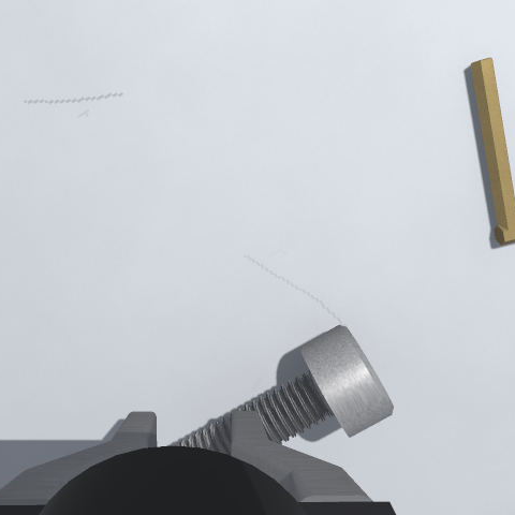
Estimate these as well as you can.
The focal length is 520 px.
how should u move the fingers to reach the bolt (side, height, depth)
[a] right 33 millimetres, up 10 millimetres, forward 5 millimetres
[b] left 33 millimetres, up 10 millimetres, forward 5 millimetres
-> a
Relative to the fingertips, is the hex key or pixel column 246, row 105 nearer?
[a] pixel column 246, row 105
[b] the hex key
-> a
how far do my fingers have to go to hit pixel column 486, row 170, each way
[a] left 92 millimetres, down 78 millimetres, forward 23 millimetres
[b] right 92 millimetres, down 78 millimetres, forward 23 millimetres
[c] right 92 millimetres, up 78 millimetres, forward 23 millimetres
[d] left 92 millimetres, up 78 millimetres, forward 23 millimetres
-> c
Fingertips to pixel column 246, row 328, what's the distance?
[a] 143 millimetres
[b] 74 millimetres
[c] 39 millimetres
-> c
